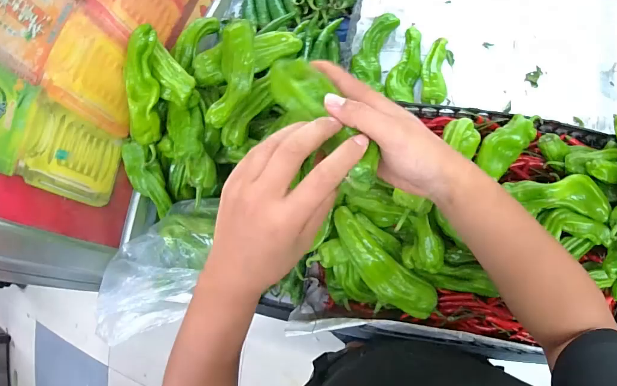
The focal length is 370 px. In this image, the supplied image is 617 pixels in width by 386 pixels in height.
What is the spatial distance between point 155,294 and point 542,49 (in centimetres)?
71.4

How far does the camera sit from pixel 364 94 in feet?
0.957

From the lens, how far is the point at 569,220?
36.5cm

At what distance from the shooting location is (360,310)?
0.572 m

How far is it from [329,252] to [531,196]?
0.868 ft

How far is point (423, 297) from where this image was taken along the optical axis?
45.1 centimetres

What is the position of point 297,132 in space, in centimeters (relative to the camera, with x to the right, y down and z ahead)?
(-0.9, -4.1, 25.2)

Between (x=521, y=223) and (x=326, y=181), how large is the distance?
0.547ft

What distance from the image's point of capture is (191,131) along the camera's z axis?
0.424m

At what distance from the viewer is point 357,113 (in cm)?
26.6

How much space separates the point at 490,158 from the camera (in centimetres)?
41.0

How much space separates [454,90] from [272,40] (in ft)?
1.031

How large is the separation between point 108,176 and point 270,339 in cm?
115.6

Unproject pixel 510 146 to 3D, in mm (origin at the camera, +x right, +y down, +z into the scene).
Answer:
(251, -64, 414)

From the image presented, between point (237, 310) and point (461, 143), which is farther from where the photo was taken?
point (461, 143)

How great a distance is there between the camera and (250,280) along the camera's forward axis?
0.274m

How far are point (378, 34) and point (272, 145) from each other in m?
0.447

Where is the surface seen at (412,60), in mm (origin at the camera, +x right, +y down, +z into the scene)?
(164, -224, 571)

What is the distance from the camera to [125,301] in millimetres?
386
